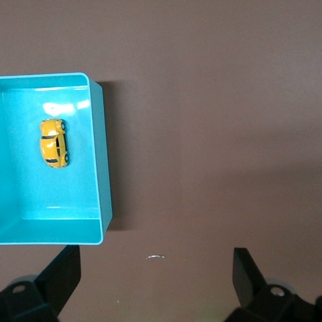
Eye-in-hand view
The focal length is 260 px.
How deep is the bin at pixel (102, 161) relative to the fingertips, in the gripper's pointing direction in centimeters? 36.9
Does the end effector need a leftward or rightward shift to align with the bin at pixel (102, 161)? left
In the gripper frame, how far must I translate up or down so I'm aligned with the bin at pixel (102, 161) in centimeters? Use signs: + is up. +3.5
